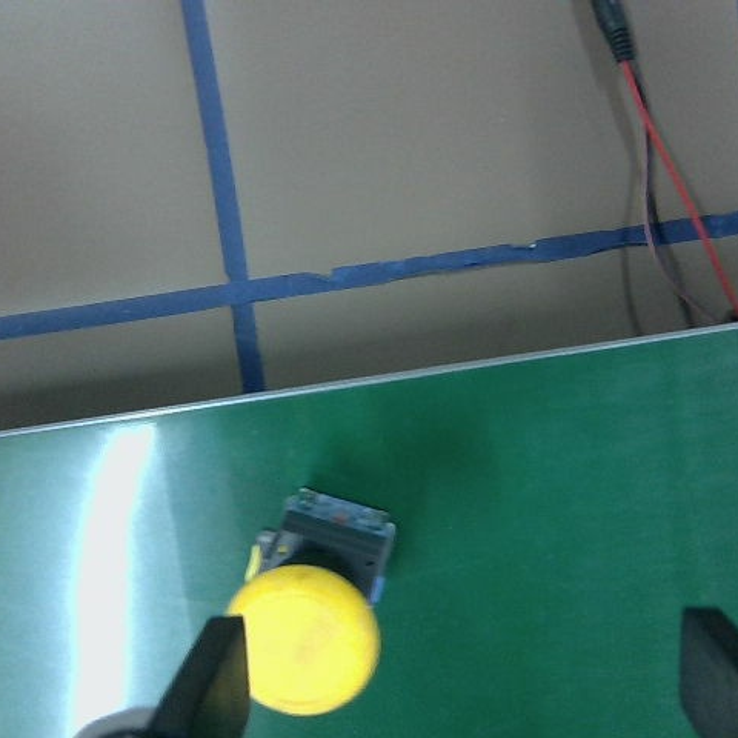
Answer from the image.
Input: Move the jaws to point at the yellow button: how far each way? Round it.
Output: left by 4 centimetres, down by 2 centimetres
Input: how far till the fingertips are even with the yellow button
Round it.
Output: 4 centimetres
